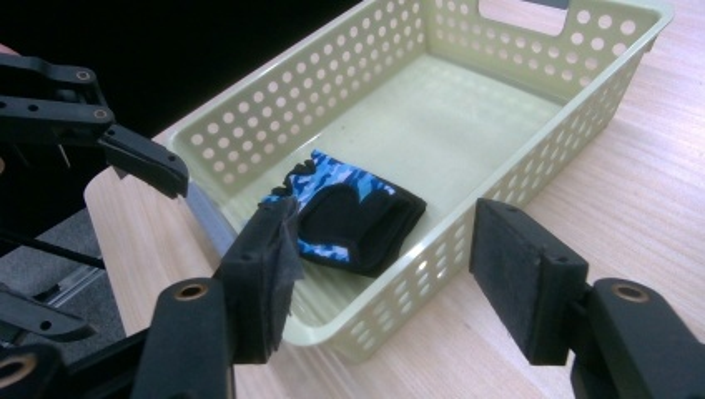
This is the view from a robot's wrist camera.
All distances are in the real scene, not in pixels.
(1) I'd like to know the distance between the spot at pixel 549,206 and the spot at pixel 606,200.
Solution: 3.6 centimeters
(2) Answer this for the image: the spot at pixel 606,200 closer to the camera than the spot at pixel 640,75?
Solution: yes
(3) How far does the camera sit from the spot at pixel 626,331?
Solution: 5.6 centimeters
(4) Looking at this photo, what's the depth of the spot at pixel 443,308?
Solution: 22.7 centimeters
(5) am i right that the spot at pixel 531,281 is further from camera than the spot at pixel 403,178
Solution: no
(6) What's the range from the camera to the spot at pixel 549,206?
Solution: 24.9 centimeters
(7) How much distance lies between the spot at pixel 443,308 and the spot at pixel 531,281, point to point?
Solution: 16.4 centimeters
